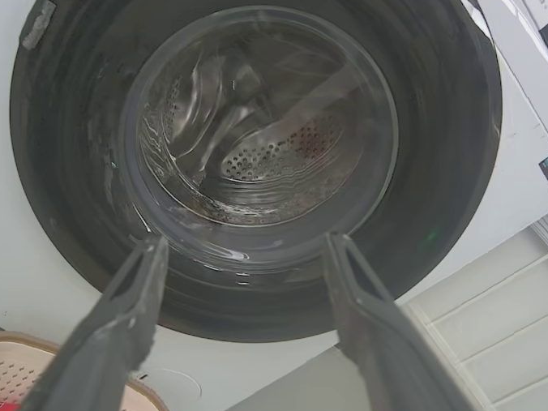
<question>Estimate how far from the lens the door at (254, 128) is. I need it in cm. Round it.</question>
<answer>49 cm</answer>
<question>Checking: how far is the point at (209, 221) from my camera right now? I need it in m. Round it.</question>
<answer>0.54 m</answer>
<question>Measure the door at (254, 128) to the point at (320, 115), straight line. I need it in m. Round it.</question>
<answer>0.08 m</answer>
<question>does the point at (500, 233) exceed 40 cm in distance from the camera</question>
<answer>Yes</answer>
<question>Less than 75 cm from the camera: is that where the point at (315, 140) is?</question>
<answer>Yes</answer>
